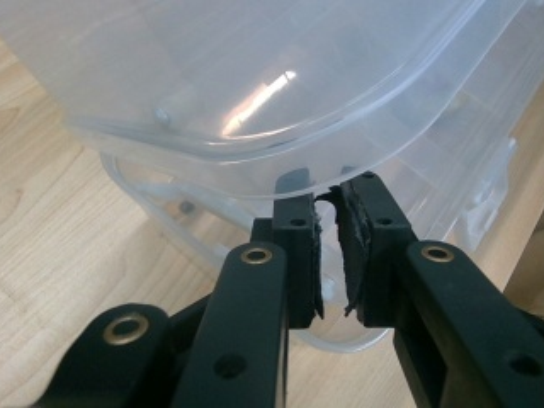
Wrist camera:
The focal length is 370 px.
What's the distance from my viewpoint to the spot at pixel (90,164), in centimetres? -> Approximately 31.2 centimetres.
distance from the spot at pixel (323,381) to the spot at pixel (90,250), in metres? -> I'd say 0.198 metres.
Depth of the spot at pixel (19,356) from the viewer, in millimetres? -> Maybe 257 millimetres.
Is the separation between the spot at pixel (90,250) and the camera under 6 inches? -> no
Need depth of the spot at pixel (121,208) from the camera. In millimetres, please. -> About 300 millimetres from the camera.
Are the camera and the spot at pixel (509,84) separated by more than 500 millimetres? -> no
